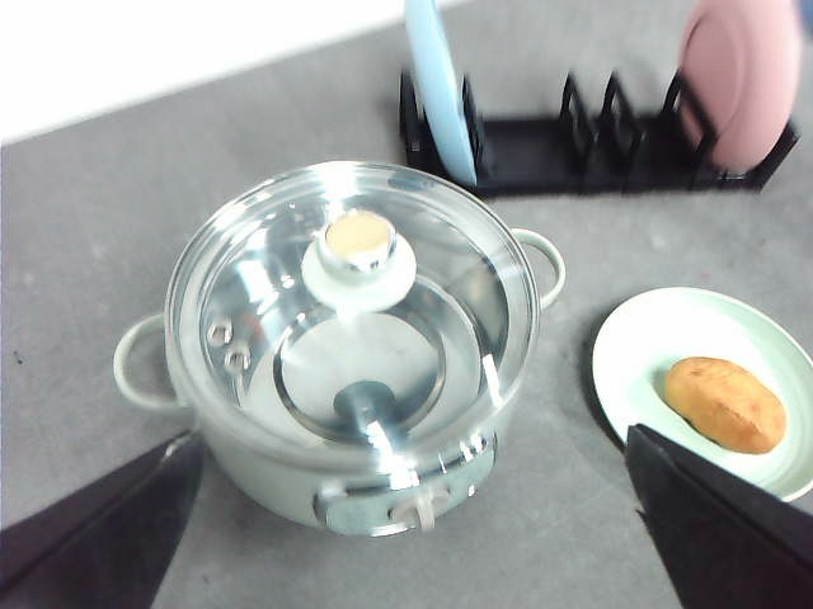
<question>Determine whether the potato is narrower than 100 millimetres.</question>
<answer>yep</answer>
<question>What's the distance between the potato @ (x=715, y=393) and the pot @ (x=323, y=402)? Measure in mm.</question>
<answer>Around 309 millimetres, point to point.</answer>
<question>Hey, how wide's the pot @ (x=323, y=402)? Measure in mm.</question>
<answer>My estimate is 244 millimetres.</answer>
